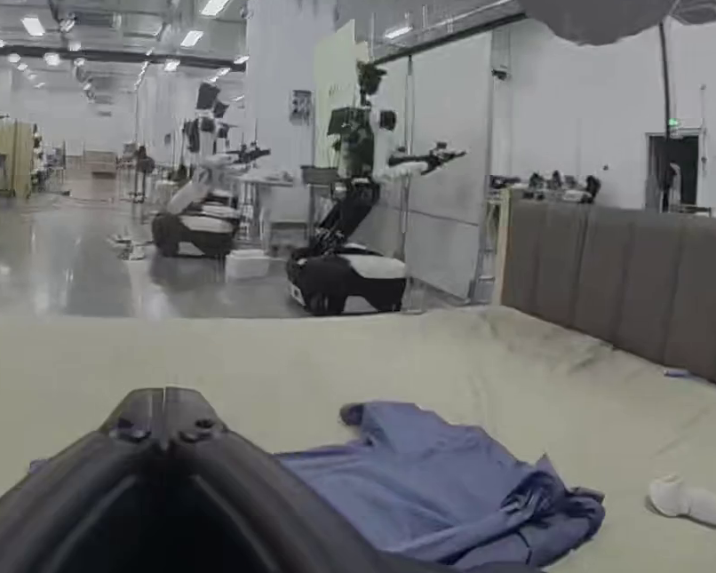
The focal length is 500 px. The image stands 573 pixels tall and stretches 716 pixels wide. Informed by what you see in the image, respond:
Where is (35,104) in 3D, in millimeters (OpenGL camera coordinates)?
(-5021, 2841, -6448)

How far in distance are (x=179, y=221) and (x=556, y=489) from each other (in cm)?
402.0

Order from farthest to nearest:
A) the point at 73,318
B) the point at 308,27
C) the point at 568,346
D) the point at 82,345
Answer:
the point at 308,27 → the point at 568,346 → the point at 73,318 → the point at 82,345

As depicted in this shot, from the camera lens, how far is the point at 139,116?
7.367m

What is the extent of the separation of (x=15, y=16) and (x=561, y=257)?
8.556 m

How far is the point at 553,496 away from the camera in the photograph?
1.915 feet

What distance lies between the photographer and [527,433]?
84.2 cm

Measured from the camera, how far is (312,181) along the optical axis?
413.0cm

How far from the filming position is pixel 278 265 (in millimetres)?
4260

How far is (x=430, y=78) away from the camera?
363.8 cm

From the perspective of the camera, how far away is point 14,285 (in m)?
2.727

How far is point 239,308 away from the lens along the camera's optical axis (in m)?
3.004

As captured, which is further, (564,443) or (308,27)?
(308,27)

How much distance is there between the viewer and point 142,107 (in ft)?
24.002

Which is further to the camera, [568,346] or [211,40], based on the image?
[211,40]

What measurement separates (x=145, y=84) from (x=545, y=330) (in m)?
7.858

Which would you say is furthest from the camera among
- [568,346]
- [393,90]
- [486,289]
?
[393,90]

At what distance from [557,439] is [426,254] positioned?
312.0cm

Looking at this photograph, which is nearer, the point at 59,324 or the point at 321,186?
the point at 59,324

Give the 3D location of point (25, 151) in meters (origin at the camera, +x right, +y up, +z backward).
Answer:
(-4.769, 1.880, -5.989)

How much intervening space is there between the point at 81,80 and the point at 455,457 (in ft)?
27.240

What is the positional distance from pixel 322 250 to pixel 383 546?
2626 mm

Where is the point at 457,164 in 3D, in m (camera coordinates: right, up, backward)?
(0.712, 0.790, -3.438)
